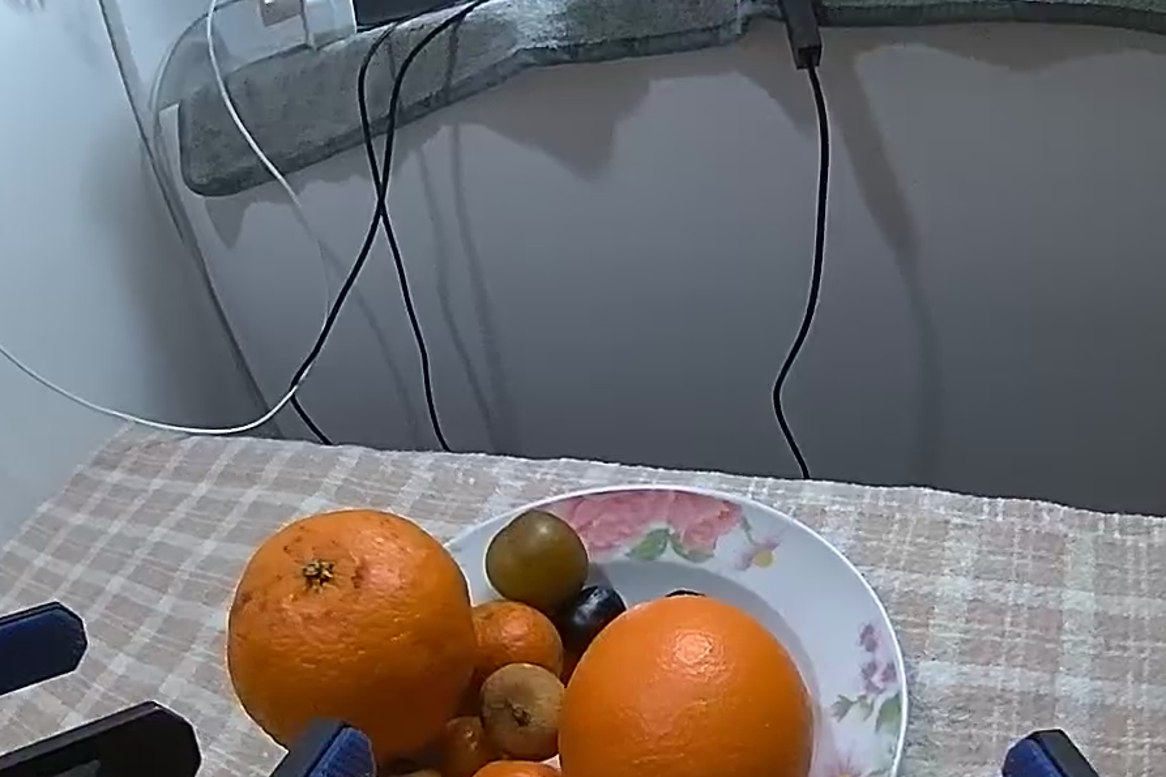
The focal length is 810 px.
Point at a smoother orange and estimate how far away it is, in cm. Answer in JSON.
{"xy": [683, 737], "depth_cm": 17.4}
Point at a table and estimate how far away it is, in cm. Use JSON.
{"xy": [1134, 678], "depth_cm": 23.3}
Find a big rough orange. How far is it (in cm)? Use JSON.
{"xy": [349, 626], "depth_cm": 19.0}
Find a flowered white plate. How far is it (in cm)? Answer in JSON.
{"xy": [846, 600], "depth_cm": 24.1}
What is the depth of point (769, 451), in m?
0.516
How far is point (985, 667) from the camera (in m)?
0.249
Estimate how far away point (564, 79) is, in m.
0.384
